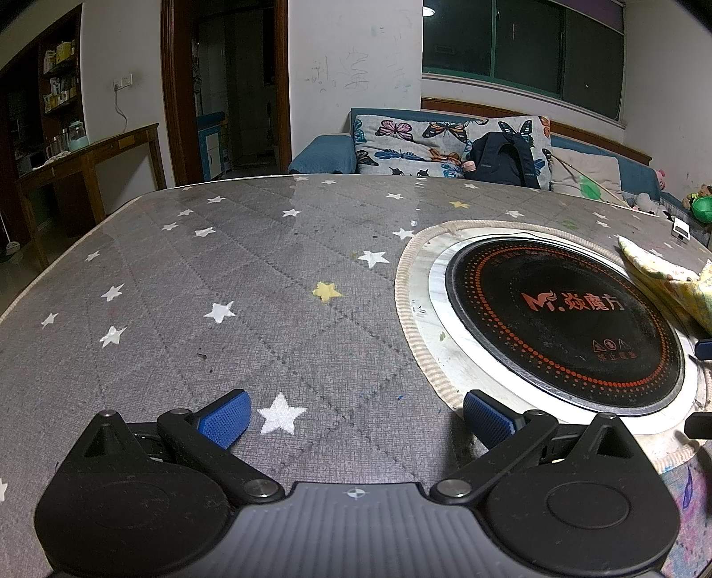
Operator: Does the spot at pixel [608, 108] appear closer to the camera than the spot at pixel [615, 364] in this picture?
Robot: No.
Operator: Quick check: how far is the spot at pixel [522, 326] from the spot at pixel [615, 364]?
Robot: 0.07 m.
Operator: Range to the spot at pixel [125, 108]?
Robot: 1.71 m.
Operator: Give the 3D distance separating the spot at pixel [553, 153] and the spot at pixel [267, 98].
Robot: 3.04 m.
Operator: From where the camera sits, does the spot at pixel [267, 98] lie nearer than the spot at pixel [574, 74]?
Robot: No.
